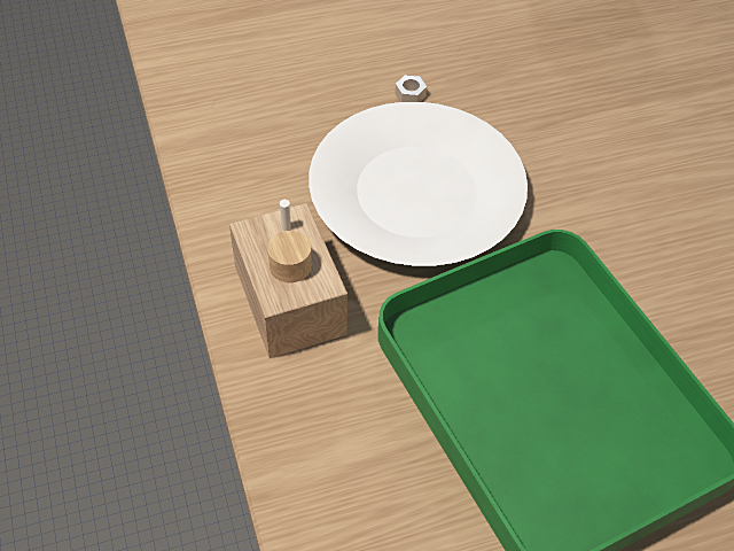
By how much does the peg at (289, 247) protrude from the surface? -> roughly 1.7cm
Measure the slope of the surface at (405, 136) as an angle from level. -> roughly 29°
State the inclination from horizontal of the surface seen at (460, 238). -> roughly 23°
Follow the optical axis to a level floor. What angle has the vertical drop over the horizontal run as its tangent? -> roughly 54°
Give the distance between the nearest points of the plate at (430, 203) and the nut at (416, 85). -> roughly 1.4cm
